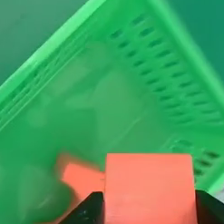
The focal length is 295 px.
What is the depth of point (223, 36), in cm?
20.5
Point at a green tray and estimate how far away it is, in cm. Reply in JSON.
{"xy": [5, 162], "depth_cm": 17.4}
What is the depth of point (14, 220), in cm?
18.2
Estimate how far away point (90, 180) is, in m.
0.173
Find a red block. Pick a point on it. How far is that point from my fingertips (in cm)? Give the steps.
Where the fingertips would meet: pixel (143, 207), depth: about 11.0 cm
Red block: pixel (149, 197), depth: about 9.8 cm
Forward = object depth - fingertip depth = 9.8 - 11.0 = -1.2 cm
Right of the fingertips: about 0.1 cm
Down from the fingertips: about -0.5 cm
Distance = sqrt(forward^2 + right^2 + down^2) = sqrt((-1.2)^2 + 0.1^2 + (-0.5)^2) = 1.3 cm
